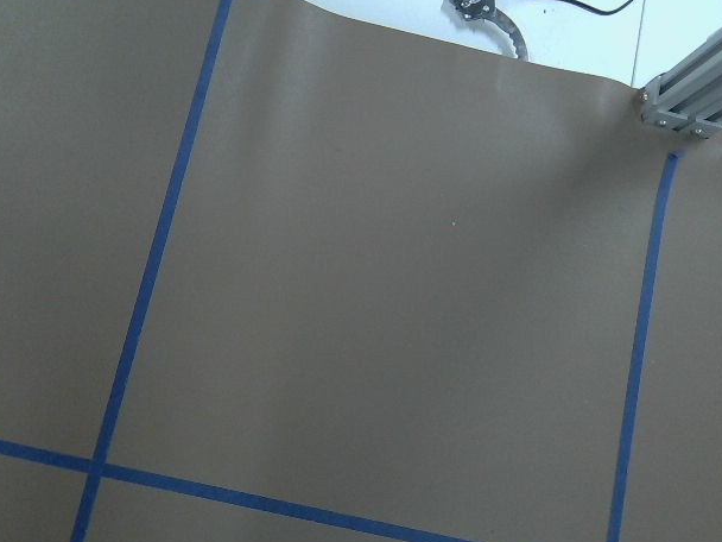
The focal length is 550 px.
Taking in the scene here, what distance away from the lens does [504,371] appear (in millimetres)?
441

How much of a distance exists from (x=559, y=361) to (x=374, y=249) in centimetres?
17.6

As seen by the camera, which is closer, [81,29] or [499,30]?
[81,29]

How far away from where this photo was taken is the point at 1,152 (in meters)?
0.44

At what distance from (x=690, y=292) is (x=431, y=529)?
288 mm

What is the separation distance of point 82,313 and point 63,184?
4.06 inches

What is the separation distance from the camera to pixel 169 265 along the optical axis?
0.43 metres

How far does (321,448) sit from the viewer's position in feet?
1.39

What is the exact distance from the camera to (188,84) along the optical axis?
453 millimetres

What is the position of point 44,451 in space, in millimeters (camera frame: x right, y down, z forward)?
(-236, 134, 411)

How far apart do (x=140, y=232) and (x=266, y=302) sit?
0.372 ft

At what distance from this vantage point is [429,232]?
1.480 feet

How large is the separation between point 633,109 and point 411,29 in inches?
9.52

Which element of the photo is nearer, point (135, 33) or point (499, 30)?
point (135, 33)

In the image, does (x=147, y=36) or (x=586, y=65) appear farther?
(x=586, y=65)

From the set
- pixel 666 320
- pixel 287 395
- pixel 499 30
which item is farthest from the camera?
pixel 499 30

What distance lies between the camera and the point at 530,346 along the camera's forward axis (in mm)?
444

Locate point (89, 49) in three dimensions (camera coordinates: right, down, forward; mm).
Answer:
(-222, -181, 452)

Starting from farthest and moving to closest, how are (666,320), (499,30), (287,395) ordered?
(499,30)
(666,320)
(287,395)

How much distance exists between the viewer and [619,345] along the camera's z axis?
0.45 m

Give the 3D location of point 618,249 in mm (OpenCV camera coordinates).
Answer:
(215, -18, 460)

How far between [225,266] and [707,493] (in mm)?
428

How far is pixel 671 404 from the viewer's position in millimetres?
446
